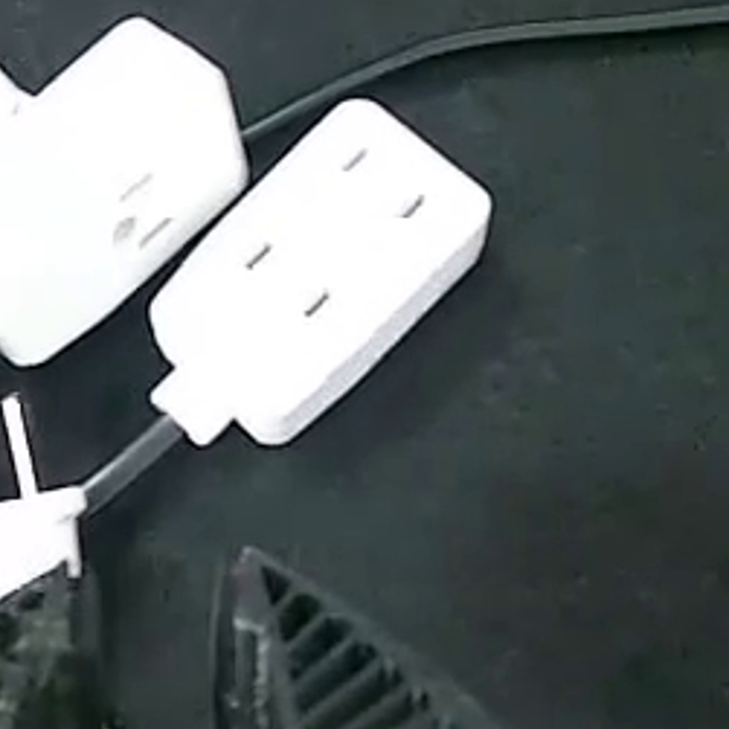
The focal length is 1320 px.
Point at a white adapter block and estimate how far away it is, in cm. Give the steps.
Pixel: (361, 230)
Edges: (174, 416), (437, 154)
Apparent size = √((437 - 174)² + (416 - 154)²) = 371 px
Real size ≈ 5.6 cm
Distance = focal length × real size / apparent size = 1320 × 5.6 / 371 = 19.9 cm
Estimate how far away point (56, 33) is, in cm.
23.2
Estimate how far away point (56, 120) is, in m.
0.194
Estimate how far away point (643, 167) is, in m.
0.213
